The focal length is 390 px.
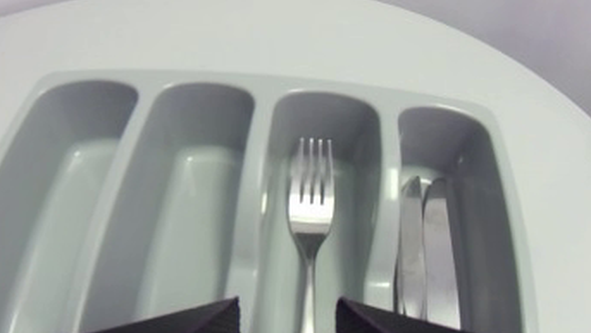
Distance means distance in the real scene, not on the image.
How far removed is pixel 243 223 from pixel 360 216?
6.3 centimetres

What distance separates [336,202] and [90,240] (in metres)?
0.14

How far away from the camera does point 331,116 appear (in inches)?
8.55

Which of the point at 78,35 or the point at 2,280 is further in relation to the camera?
the point at 78,35

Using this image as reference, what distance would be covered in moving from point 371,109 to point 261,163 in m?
0.07

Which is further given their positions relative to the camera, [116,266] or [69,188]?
[69,188]

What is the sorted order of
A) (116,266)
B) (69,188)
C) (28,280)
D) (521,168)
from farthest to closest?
(521,168) > (69,188) > (28,280) > (116,266)

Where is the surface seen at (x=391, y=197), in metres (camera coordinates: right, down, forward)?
(0.046, 0.014, 0.181)

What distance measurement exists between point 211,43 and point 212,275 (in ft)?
0.69

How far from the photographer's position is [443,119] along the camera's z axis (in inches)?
8.41

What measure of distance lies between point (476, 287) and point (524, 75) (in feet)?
0.86

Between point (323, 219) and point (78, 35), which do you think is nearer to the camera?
point (323, 219)

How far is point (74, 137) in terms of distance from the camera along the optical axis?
0.782ft

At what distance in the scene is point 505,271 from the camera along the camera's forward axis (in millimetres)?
163

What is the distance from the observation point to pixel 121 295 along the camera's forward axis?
6.59 inches

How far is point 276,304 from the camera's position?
0.18 metres

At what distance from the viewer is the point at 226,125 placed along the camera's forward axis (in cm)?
22.8

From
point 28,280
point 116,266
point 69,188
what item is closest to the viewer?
point 116,266

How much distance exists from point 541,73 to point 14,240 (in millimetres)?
678

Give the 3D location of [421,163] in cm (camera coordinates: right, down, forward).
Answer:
(8.0, -0.3, 24.2)

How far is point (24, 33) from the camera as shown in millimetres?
352

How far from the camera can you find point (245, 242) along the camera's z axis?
0.18 m

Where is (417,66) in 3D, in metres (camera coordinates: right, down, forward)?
(0.106, -0.089, 0.325)
